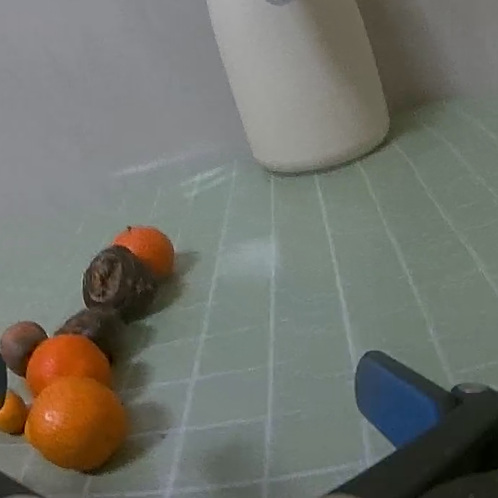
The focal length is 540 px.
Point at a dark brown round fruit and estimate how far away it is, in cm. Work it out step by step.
Pixel: (117, 283)
Opposite edges: (86, 270), (155, 294)
Apparent size = sqrt((155 - 86)^2 + (294 - 270)^2) = 73 px
Physical size ≈ 4.3 cm
Distance = focal length * physical size / apparent size = 540 * 4.3 / 73 = 31.8 cm
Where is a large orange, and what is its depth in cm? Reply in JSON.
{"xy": [77, 423], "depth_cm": 18.8}
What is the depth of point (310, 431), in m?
0.184
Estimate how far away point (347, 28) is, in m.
0.385
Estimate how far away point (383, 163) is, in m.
0.393
